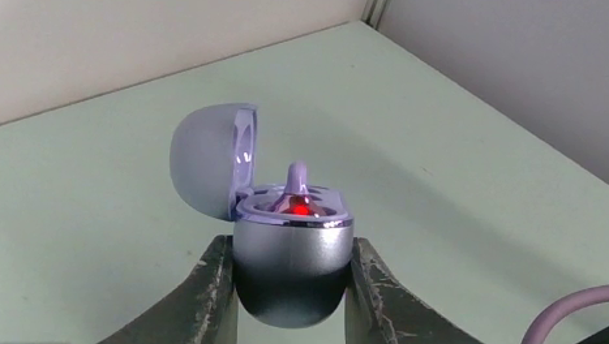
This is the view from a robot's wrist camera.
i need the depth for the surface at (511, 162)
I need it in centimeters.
80.0 centimeters.
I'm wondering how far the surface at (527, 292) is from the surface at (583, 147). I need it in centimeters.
38.0 centimeters.
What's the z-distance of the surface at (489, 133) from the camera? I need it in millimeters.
842 millimeters.
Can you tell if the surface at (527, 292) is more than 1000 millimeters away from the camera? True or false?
False.
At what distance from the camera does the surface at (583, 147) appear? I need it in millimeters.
889 millimeters.
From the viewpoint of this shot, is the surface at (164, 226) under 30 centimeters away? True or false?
False.
